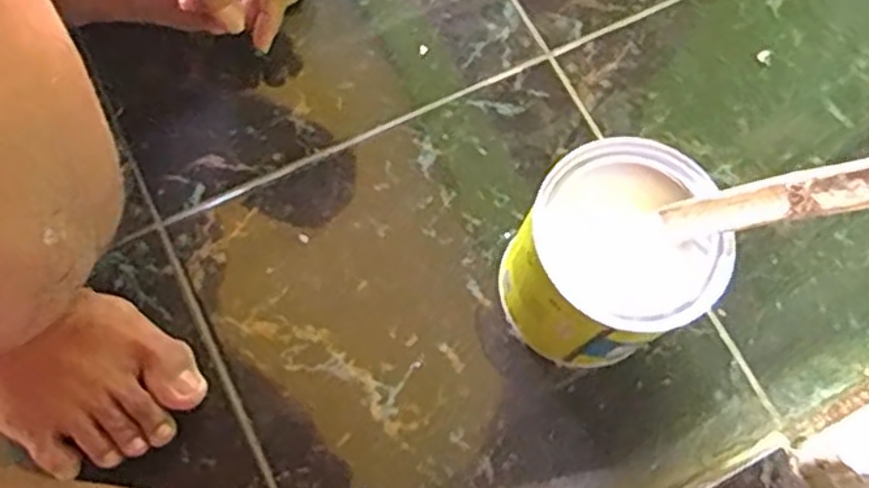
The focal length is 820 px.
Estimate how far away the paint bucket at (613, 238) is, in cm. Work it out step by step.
Edges: (501, 259), (737, 258)
Actual size ≈ 13.9 cm
Size in pixels = √((737 − 501)² + (259 − 258)²) = 236 px
Distance = focal length × actual size ÷ size in pixels = 820 × 13.9 ÷ 236 = 48.3 cm
